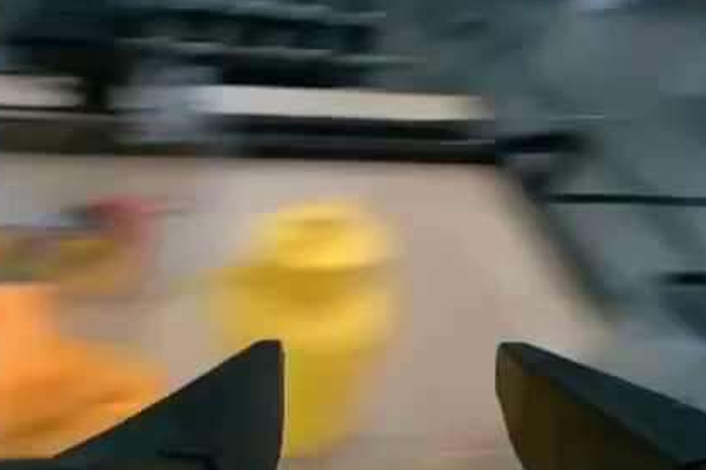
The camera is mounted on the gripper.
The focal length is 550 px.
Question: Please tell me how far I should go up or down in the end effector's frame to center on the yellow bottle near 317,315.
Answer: 4.8 centimetres down

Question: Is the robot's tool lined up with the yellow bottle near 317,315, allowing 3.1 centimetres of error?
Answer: No

